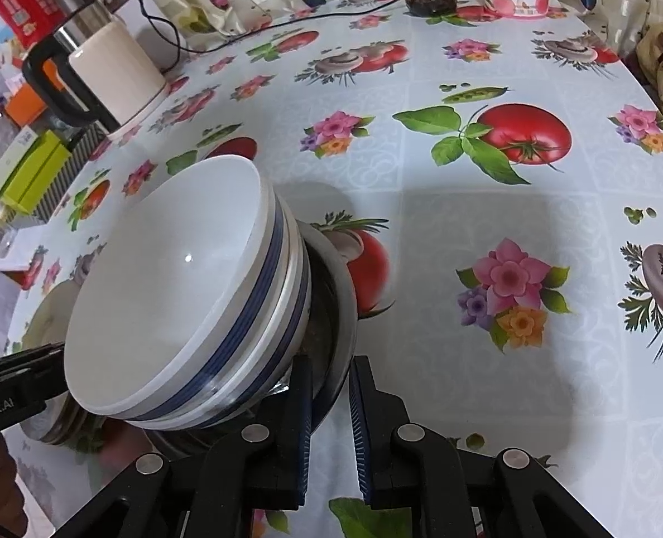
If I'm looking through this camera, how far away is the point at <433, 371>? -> Depth: 14.6 centimeters.
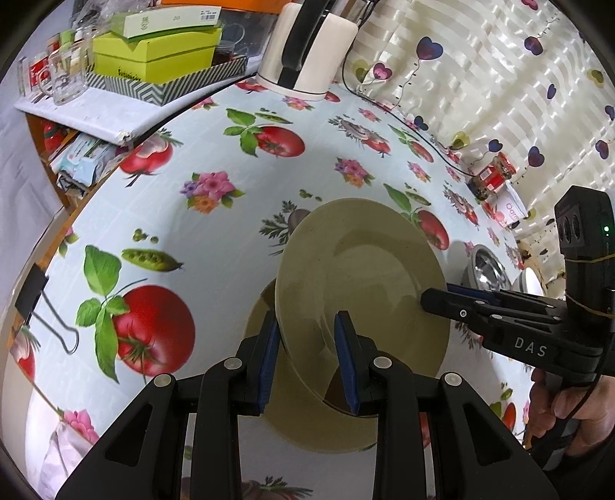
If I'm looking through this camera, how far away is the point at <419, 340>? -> Depth: 15.5 centimeters.
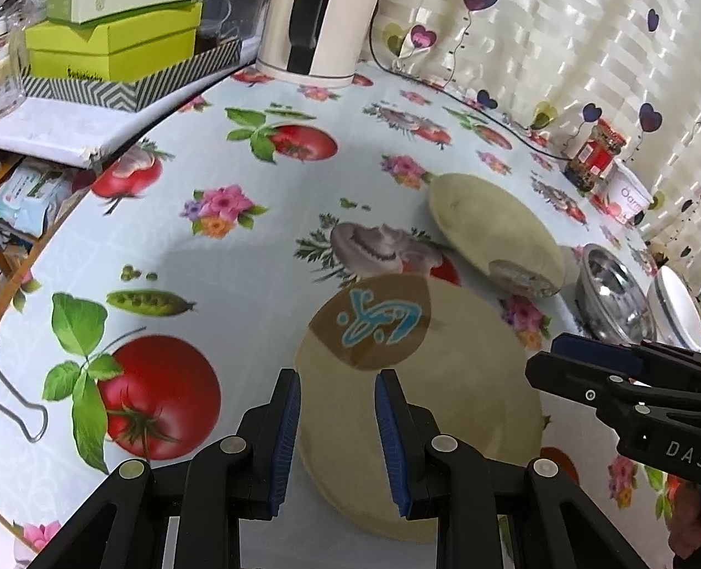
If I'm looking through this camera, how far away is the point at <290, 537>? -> Depth: 12.1 centimeters.
